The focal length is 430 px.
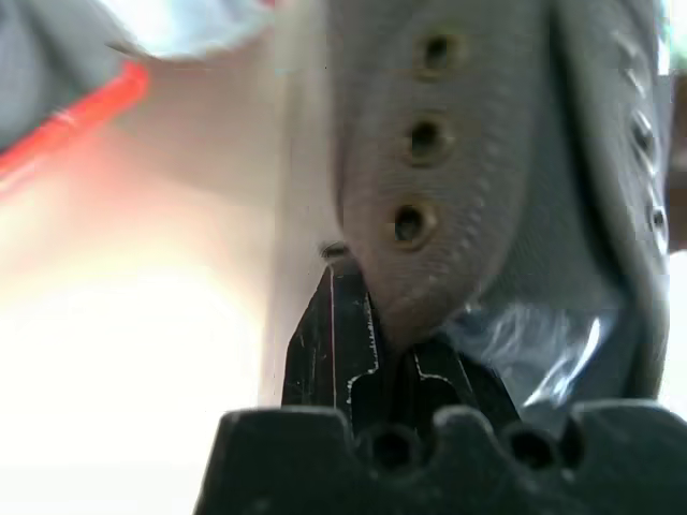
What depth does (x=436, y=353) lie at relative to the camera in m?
0.067

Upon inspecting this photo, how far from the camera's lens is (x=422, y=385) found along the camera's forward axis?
64 millimetres

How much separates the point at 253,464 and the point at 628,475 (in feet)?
0.153

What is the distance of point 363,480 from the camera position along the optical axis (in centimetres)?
5.2

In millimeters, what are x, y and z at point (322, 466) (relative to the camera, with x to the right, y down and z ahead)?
(-2, 27, 54)

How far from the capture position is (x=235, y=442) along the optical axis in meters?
0.056

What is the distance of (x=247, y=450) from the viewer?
0.055 meters

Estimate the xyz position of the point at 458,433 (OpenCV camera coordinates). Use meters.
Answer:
(0.017, 0.025, 0.059)

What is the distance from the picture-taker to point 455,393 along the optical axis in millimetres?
63

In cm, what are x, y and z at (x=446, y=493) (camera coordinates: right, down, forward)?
(1.3, 2.9, 5.1)

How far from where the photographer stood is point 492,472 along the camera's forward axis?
53mm

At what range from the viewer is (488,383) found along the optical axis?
6.5 centimetres

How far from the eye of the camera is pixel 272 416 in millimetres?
60
